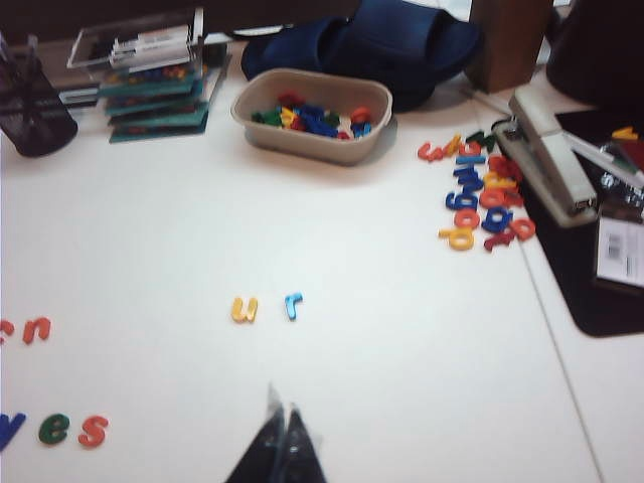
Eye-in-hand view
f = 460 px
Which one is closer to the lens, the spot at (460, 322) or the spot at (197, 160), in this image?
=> Of the spot at (460, 322) and the spot at (197, 160), nearest the camera position is the spot at (460, 322).
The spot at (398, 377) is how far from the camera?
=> The estimated depth of the spot at (398, 377) from the camera is 37.5 cm.
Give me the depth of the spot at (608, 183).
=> From the viewpoint of this photo, the spot at (608, 183) is 46.1 cm away.
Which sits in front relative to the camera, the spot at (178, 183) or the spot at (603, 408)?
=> Comparing the spot at (178, 183) with the spot at (603, 408), the nearer to the camera is the spot at (603, 408).
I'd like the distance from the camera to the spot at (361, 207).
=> Along the camera's viewing axis, the spot at (361, 207) is 49.4 cm out.
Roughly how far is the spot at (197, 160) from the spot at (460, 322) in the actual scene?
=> The distance of the spot at (197, 160) from the spot at (460, 322) is about 36.9 cm.
